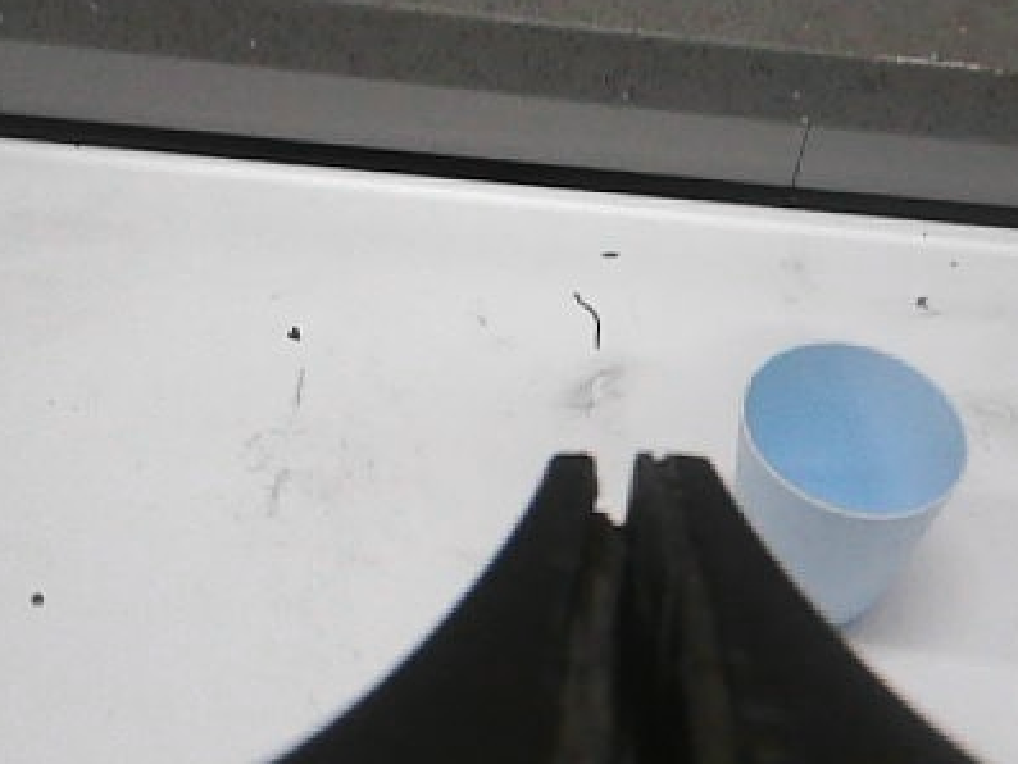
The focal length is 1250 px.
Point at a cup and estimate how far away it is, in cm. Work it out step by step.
Pixel: (850, 437)
Opposite edges: (755, 375), (916, 536)
Size in pixels = √((916 - 755)² + (536 - 375)²) = 228 px
Real size ≈ 7.7 cm
Distance = focal length · real size / size in pixels = 1250 · 7.7 / 228 = 42.2 cm
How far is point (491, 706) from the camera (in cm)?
7.5
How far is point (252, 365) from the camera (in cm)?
51.4
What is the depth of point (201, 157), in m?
0.60
